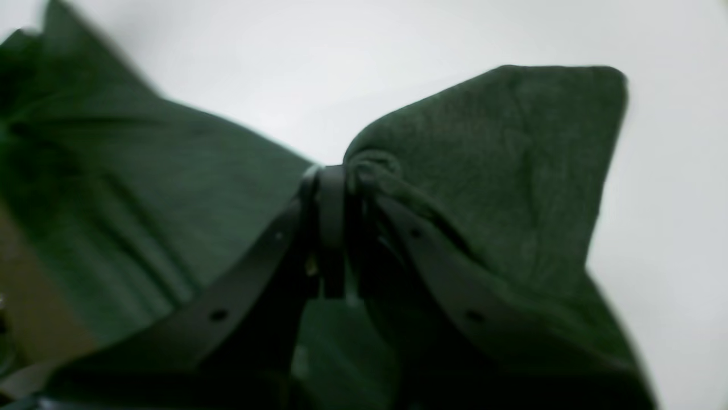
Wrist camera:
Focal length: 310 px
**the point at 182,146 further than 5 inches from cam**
Yes

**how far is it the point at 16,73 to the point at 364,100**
Approx. 9.1 inches

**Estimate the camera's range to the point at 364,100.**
Approx. 6.7 inches

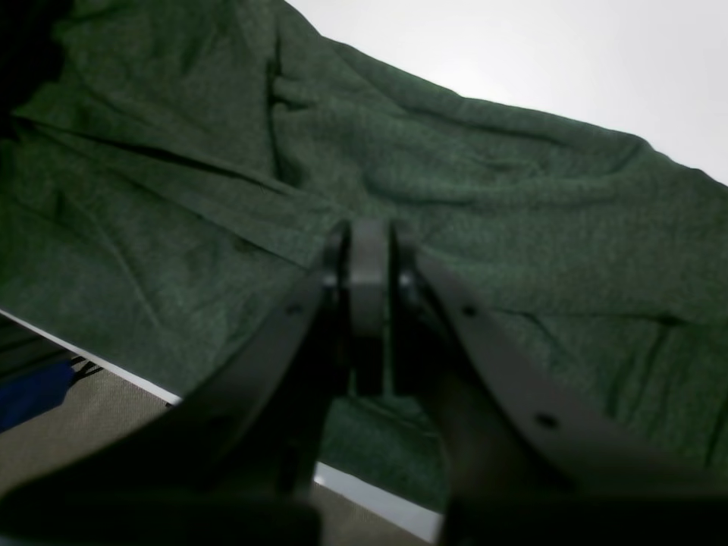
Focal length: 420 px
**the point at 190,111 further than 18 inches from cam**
No

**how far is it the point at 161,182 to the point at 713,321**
Approx. 9.8 inches

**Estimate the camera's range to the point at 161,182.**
Approx. 7.8 inches

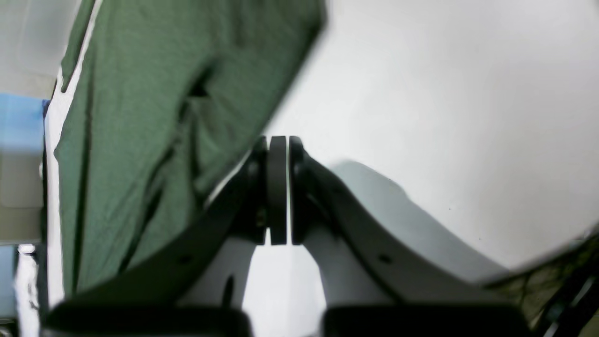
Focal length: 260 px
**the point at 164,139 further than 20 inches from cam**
No

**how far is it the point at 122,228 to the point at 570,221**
Approx. 15.1 inches

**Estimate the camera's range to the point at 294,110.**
Approx. 6.2 inches

